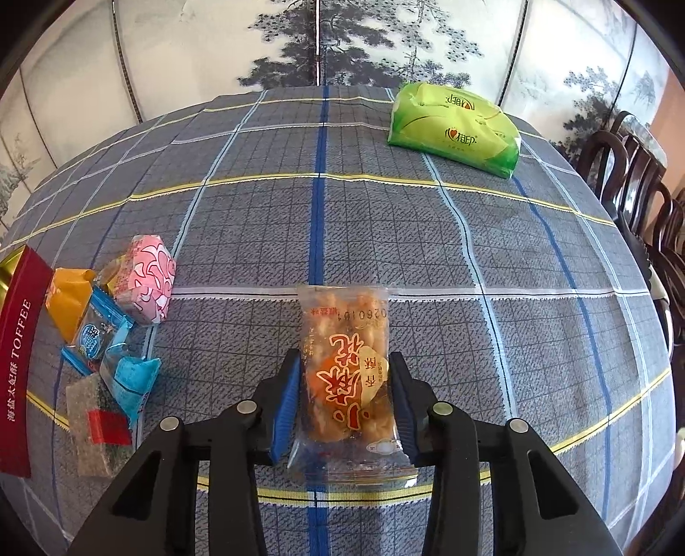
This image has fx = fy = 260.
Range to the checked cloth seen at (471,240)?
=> Along the camera's viewing axis, the checked cloth seen at (471,240) is 17.2 cm out.
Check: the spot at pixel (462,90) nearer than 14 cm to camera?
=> No.
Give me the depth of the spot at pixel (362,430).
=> Relative to the camera, the spot at pixel (362,430) sits at a depth of 10.0 cm.
